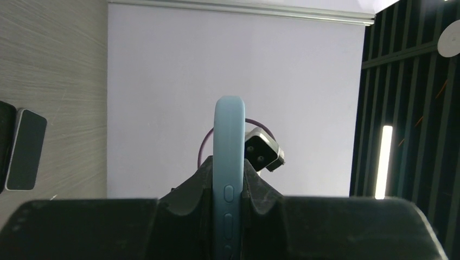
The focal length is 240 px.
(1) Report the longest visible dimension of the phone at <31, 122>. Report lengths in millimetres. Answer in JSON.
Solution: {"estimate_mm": 145}
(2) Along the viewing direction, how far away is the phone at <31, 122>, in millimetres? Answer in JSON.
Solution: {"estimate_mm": 443}
